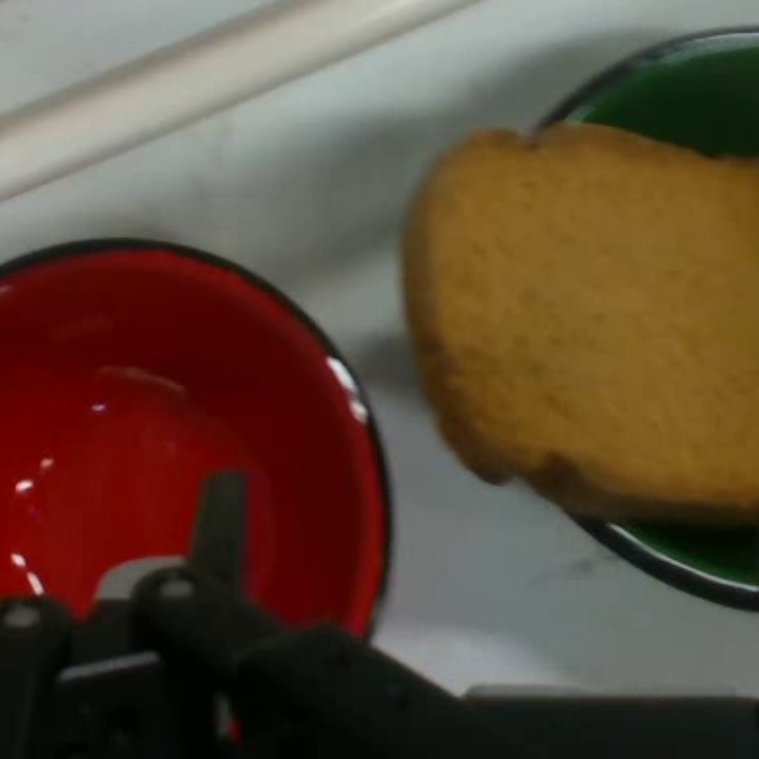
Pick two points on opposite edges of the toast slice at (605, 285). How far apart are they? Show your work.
Real span ≈ 10.4 cm
Edge pixels: (571, 125), (655, 517)
Span in the image = √((655 − 571)² + (517 − 125)²) = 401 px
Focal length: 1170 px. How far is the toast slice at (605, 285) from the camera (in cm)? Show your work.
Distance = focal length × real span / span in the image = 1170 × 10.4 / 401 = 30.3 cm
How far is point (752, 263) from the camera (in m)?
0.332
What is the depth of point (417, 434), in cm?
37.4
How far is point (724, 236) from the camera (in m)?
0.331
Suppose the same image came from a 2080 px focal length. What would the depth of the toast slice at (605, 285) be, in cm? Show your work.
Distance = focal length × real span / span in the image = 2080 × 10.4 / 401 = 53.9 cm
